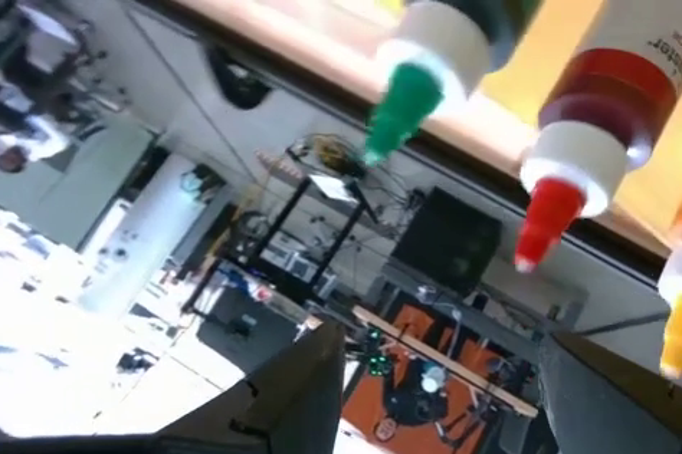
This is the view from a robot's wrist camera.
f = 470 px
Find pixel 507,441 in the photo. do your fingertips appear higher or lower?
Higher.
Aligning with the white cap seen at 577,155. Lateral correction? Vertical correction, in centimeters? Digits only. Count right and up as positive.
[4, 4]
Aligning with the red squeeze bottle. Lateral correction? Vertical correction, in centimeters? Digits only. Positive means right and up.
[4, 5]
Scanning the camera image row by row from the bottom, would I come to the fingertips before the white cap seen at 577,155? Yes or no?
Yes.
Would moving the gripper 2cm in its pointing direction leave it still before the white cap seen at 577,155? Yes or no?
Yes.
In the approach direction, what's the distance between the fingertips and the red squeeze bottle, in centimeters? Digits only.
4
